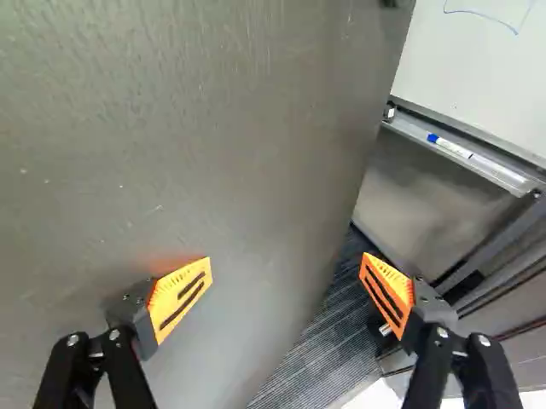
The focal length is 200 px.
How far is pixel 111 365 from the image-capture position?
89 mm

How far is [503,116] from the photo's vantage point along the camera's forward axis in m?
0.436

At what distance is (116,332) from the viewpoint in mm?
98

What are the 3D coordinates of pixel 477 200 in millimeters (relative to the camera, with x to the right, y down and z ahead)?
(640, -38, 648)

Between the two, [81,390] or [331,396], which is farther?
[331,396]

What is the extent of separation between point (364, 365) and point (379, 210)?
0.671m

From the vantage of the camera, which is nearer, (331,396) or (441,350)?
(441,350)

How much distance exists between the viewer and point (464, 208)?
0.686 meters

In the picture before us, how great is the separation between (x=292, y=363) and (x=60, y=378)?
0.869 metres

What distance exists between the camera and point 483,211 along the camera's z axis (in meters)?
0.645

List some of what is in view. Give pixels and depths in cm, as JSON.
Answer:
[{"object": "whiteboard", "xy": [486, 68], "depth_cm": 42.7}]

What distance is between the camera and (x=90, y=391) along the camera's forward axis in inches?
3.46

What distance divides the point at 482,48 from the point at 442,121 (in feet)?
0.531

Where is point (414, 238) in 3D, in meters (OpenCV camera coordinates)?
(0.593, 0.114, 0.895)

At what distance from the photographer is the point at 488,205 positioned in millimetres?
626

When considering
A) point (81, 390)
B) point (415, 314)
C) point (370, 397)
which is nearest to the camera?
point (81, 390)

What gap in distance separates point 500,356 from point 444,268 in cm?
94.2

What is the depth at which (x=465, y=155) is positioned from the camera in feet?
1.666
